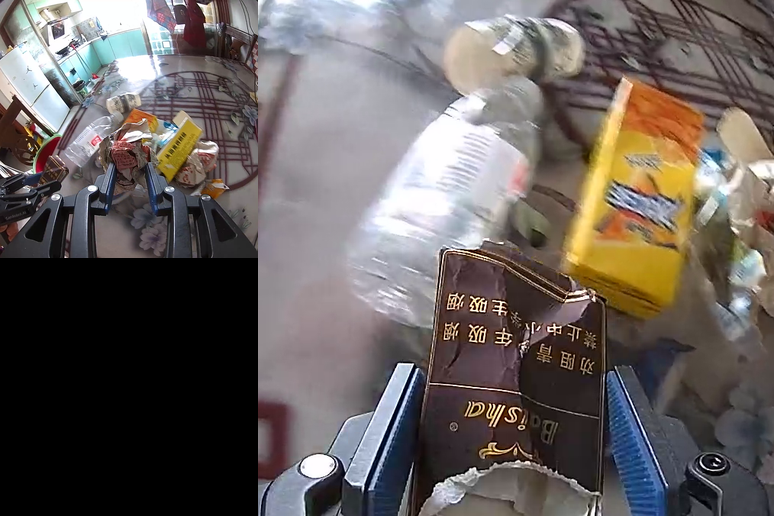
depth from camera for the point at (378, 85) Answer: The image puts the point at (378, 85) at a depth of 11.9 in.
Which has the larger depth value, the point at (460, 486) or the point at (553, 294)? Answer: Between the point at (553, 294) and the point at (460, 486), the one that lies farther from the camera is the point at (553, 294).
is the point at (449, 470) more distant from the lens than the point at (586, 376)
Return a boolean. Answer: false
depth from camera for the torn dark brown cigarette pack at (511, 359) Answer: In this image, the depth of the torn dark brown cigarette pack at (511, 359) is roughly 4.2 in.
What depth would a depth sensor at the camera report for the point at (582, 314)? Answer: From the viewpoint of this photo, the point at (582, 314) is 4.9 in away.
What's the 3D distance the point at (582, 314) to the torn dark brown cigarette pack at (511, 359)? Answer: distance from the point at (582, 314) to the torn dark brown cigarette pack at (511, 359) is roughly 1.1 in
